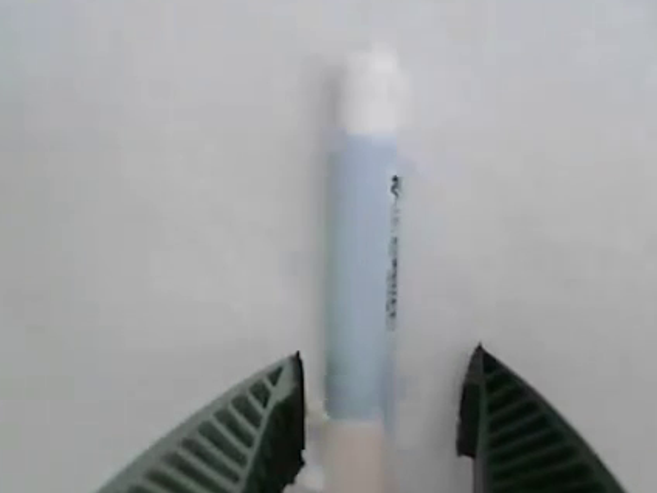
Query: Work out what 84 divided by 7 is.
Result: 84 divided by 7 is 12.
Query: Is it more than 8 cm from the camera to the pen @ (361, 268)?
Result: yes
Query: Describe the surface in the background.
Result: It is a plain, pale grey or off-white surface with no clear markings.
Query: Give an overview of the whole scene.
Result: A slim, light blue, pen-like object with a white end and dark printing along its side lies on a plain pale surface. Two dark, ribbed gripper fingers reach in from the bottom corners, one on each side of it. The image is rather blurry.
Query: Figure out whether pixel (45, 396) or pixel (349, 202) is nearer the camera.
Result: Closer: pixel (349, 202)
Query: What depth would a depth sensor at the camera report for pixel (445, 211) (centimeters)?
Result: Its depth is about 14.5 cm.
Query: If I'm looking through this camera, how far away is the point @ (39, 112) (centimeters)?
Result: The point @ (39, 112) sits about 16.0 cm away.
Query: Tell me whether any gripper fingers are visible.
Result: Yes, they are.
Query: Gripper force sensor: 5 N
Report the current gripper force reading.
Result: 5 N
